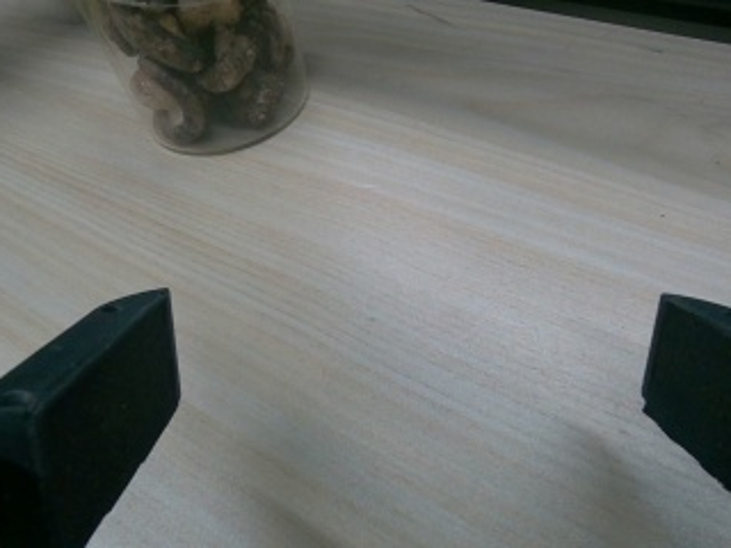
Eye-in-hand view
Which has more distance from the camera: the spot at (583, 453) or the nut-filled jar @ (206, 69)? nut-filled jar @ (206, 69)
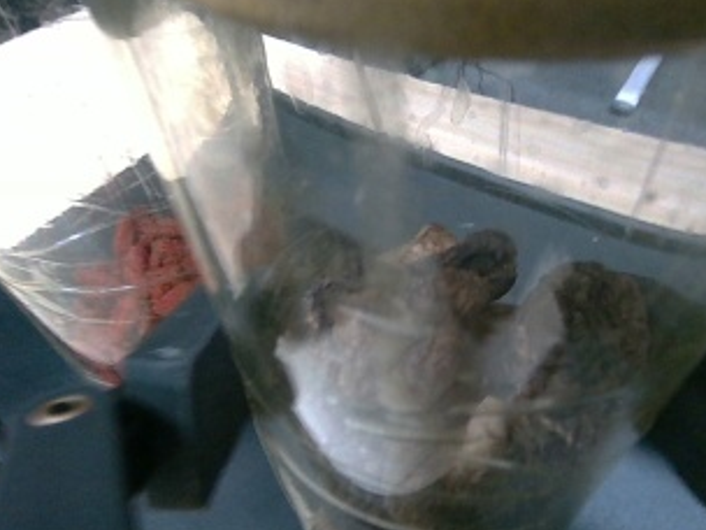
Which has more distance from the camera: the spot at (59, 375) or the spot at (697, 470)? spot at (59, 375)
